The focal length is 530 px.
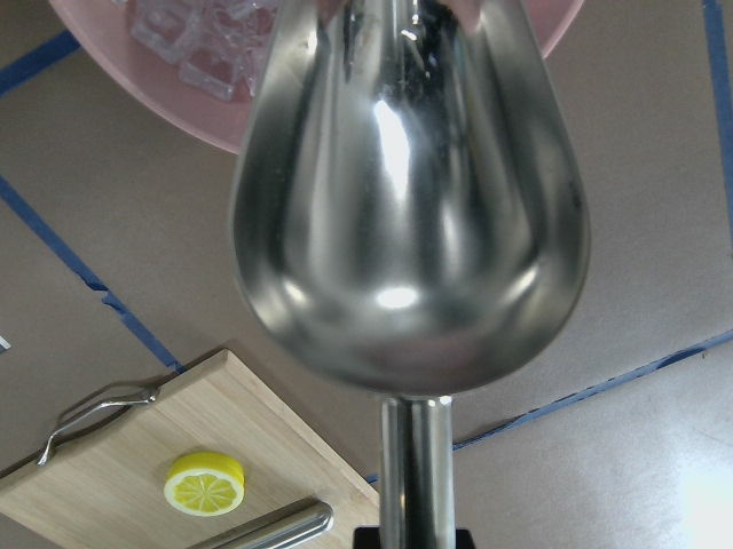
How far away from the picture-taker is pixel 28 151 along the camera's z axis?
0.292m

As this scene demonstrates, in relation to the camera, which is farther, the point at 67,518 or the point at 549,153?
the point at 67,518

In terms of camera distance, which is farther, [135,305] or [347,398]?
[347,398]

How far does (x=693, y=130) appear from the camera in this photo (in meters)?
0.325

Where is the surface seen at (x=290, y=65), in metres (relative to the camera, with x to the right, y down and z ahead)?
(-0.014, -0.038, 0.097)

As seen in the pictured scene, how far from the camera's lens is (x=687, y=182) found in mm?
344

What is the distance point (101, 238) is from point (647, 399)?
1.448ft

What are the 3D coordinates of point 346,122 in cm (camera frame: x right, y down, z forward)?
(-0.4, -2.6, 9.1)

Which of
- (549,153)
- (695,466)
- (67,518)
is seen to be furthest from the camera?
(695,466)

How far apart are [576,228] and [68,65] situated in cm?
27.0

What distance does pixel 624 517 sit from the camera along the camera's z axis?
545 millimetres

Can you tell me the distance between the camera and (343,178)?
0.091 m

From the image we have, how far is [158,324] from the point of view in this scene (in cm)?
36.2

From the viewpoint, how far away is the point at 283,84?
0.321ft

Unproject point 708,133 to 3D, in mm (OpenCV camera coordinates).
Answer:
(211, -87, 327)

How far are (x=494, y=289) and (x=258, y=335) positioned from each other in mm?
299

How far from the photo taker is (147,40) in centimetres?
20.8

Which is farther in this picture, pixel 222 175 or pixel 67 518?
pixel 67 518

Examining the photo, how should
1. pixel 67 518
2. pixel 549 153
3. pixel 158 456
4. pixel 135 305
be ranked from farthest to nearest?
pixel 67 518 → pixel 158 456 → pixel 135 305 → pixel 549 153

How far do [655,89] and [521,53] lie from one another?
8.38 inches

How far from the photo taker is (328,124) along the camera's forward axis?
3.62 inches

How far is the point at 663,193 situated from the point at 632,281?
6.9 centimetres

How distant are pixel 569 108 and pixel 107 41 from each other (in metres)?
0.244
